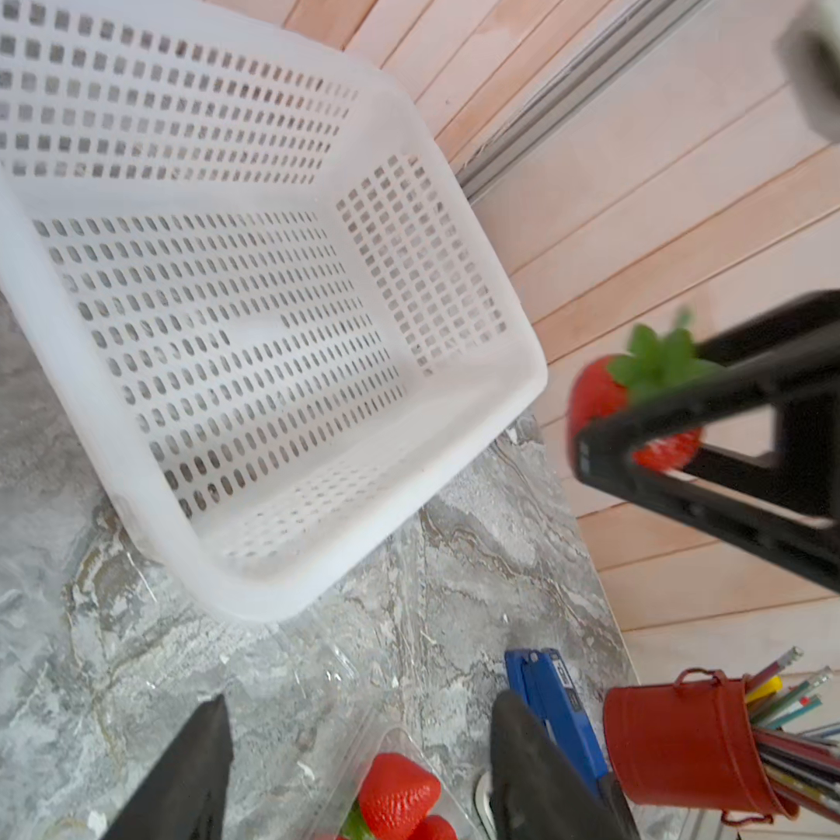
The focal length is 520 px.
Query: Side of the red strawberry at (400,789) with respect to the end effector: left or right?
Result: Right.
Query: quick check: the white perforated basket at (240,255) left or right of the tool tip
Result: Left.
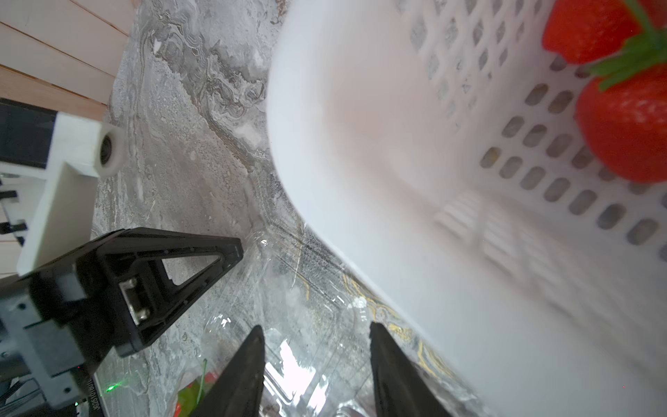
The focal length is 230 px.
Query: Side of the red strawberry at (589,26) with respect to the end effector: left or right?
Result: Right.
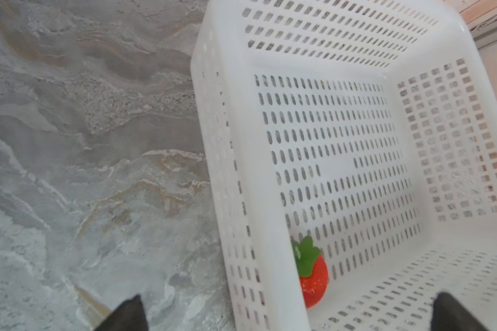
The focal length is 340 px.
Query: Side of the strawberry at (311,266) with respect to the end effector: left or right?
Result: Right.
